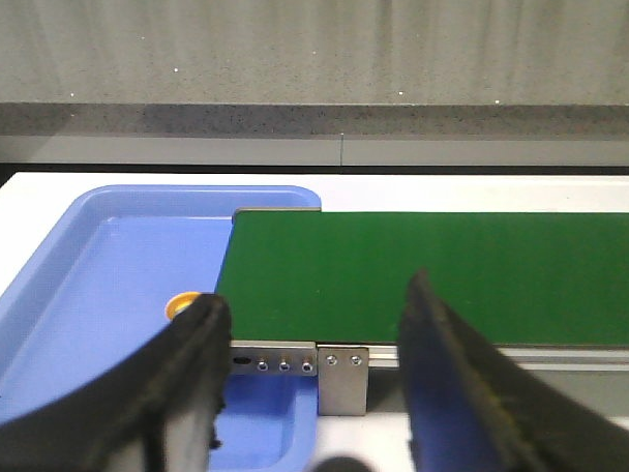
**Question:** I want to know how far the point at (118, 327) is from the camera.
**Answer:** About 440 millimetres.

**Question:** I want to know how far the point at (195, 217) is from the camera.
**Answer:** About 565 millimetres.

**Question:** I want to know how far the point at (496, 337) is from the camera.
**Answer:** About 338 millimetres.

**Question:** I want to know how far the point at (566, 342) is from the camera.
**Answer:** About 334 millimetres.

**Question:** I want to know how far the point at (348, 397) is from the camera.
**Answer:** About 364 millimetres.

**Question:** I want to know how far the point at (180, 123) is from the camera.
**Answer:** About 610 millimetres.

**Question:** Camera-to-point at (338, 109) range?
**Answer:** About 589 millimetres.

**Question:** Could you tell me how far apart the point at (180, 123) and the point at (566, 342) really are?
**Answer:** About 473 millimetres.

